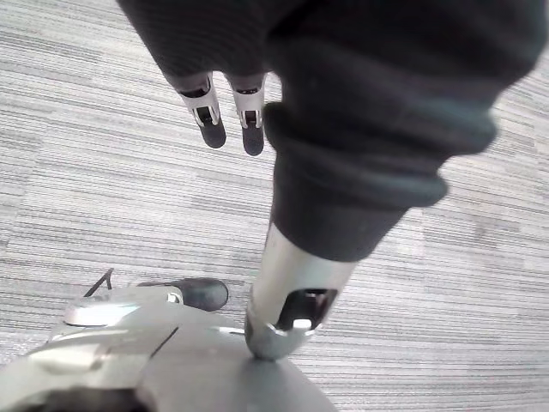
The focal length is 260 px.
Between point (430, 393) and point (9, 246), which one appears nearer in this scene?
point (9, 246)

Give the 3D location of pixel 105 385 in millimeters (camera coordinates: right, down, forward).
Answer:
(-64, 63, 95)

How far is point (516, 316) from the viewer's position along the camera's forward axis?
0.74 m

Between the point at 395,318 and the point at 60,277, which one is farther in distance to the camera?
the point at 395,318

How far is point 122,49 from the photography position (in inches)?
23.76

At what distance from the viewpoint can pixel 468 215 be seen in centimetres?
75.2

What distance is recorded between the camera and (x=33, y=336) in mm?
483

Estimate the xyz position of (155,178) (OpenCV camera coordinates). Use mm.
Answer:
(-280, -79, 575)

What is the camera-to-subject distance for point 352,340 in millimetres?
613

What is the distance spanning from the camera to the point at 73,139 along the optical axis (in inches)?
21.68

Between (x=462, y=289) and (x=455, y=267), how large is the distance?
0.06 m

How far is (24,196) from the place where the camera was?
1.688 feet

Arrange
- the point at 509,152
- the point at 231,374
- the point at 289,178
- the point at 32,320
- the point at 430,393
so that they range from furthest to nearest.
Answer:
the point at 509,152 > the point at 430,393 > the point at 32,320 > the point at 231,374 > the point at 289,178

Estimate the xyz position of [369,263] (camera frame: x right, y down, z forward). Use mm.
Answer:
(219, 125, 650)

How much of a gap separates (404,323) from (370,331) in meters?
0.10

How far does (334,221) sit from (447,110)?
0.105 ft

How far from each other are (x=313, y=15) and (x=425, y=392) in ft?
2.71

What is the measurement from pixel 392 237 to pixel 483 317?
1.122 ft

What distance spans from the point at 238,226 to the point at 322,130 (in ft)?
1.82

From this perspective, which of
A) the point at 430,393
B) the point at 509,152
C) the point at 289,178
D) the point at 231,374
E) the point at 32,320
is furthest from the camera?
the point at 509,152

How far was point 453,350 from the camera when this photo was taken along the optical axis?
667 mm

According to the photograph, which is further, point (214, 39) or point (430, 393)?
point (430, 393)

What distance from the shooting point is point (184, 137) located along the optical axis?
23.74 inches
